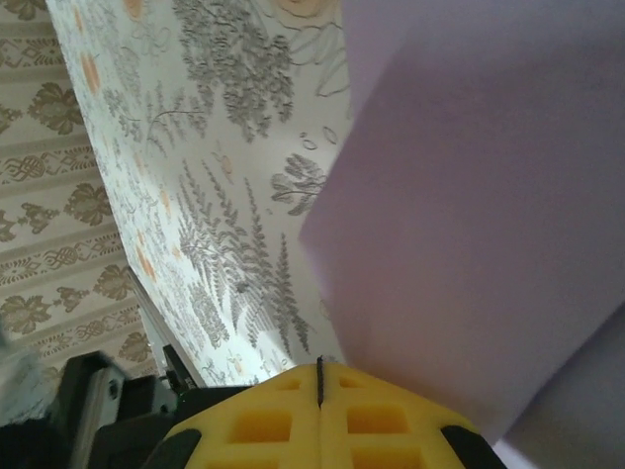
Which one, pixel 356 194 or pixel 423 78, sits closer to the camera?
pixel 423 78

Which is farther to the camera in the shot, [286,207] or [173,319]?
[173,319]

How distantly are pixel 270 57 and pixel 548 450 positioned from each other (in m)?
0.114

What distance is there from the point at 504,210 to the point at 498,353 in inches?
1.16

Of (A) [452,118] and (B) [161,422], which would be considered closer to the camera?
(A) [452,118]

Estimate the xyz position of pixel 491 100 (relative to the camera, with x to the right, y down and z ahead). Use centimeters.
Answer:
(2.9, -2.2, 6.2)

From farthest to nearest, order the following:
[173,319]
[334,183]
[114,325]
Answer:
[114,325], [173,319], [334,183]

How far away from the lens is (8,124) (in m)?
0.505

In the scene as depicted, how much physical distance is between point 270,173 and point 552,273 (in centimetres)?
9.0

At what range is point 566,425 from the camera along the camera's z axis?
0.226 ft

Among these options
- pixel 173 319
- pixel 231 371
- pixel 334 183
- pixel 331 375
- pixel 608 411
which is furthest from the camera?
pixel 173 319

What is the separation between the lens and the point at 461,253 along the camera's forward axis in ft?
0.248

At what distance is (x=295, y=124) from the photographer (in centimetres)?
10.9

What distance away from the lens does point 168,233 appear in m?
0.291

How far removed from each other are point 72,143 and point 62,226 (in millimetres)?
125

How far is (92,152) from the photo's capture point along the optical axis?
57.4 centimetres

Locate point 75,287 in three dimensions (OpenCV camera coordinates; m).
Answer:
(-0.381, 0.085, 0.619)

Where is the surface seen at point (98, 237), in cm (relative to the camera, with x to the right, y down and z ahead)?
(-34.3, 0.5, 61.7)

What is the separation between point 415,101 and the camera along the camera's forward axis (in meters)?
0.074

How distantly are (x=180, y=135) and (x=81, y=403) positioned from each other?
130mm

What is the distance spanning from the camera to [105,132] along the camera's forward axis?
38.3cm

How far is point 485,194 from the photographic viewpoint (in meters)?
0.068

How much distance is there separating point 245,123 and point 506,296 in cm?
10.0
